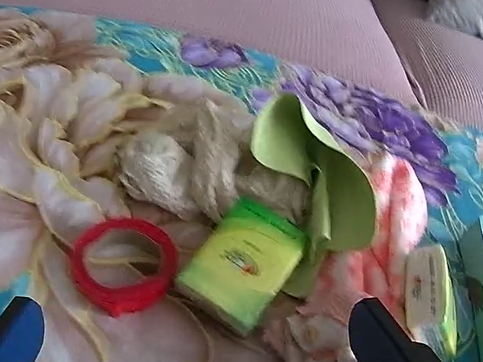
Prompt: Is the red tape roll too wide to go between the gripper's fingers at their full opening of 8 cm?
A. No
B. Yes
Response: A

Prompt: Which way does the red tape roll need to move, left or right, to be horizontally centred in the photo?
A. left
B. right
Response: B

